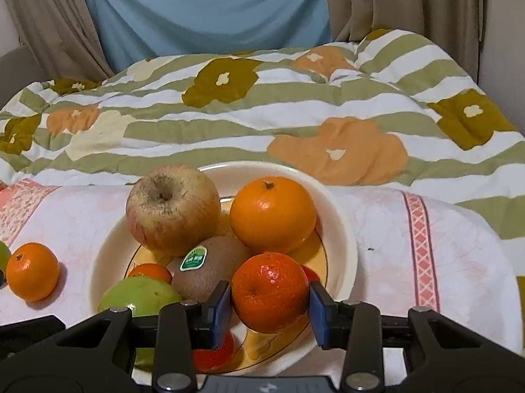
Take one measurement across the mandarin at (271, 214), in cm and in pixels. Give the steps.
Actual size ≈ 6.3 cm
Endpoints: (229, 214), (316, 214)
Size in the image = 316 − 229 = 87 px
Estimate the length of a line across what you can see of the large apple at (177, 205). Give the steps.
Actual size ≈ 7.1 cm
Endpoints: (133, 236), (212, 182)
Size in the image = √((212 − 133)² + (236 − 182)²) = 96 px
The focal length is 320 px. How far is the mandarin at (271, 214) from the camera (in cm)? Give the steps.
Distance = focal length × actual size / size in the image = 320 × 6.3 / 87 = 23.2 cm
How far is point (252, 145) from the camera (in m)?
0.674
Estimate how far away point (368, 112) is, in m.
0.674
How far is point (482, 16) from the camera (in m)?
0.831
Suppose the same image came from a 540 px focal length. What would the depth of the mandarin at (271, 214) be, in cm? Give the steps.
Distance = focal length × actual size / size in the image = 540 × 6.3 / 87 = 39.1 cm
